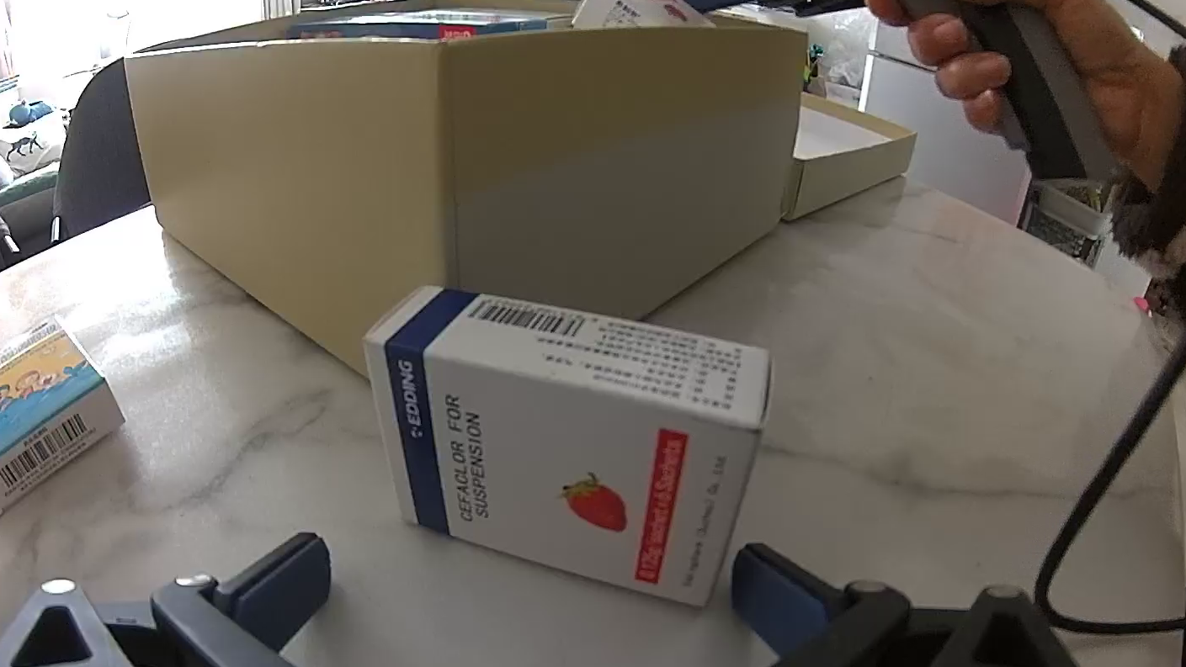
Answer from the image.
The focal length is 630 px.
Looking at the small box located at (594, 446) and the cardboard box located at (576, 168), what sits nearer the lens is the small box.
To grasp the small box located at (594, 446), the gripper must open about 0.082 metres.
